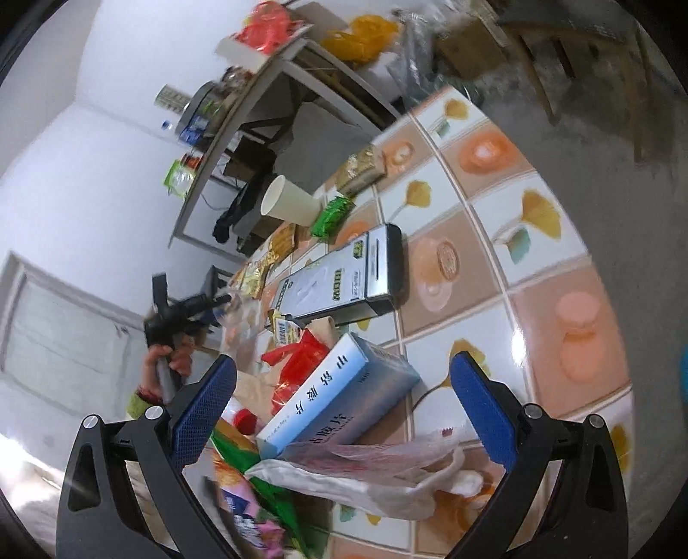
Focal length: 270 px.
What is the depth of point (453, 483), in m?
0.122
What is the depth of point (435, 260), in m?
0.223
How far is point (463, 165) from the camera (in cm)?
23.2
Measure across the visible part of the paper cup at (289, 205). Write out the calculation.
Real size: about 5.7 cm
Endpoints: (281, 219), (301, 189)
Apparent size = sqrt((301 - 281)^2 + (219 - 189)^2) = 36 px
